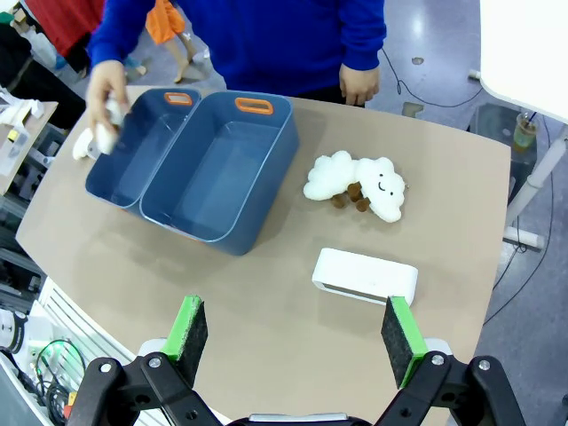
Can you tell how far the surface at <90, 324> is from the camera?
approximately 742 mm
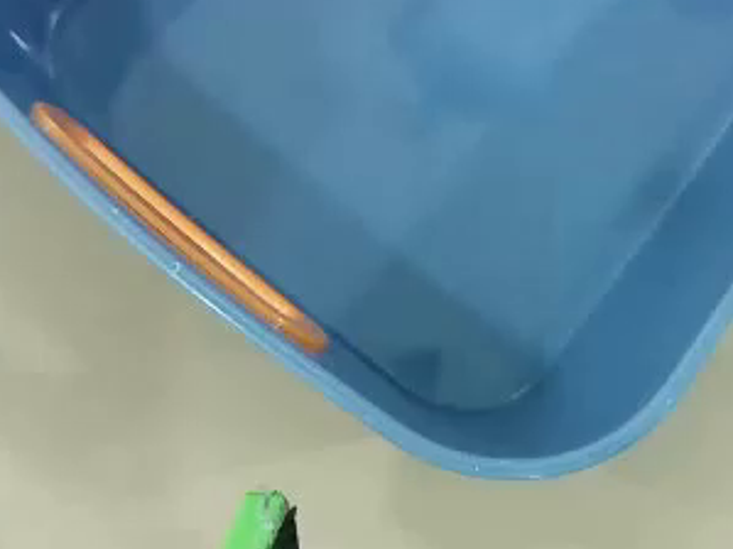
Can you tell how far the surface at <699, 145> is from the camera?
approximately 249 mm
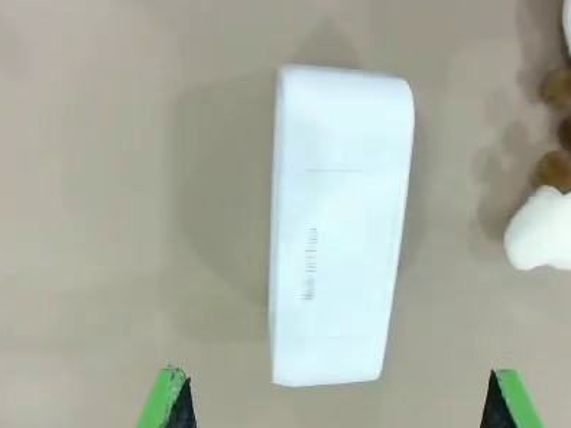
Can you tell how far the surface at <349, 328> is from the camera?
approximately 208 mm
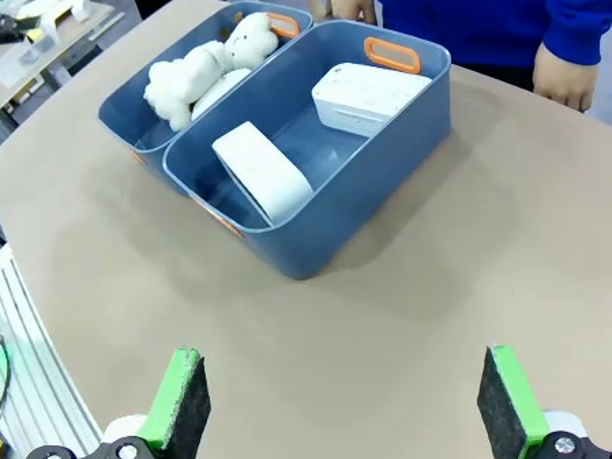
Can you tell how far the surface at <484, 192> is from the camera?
approximately 473 mm
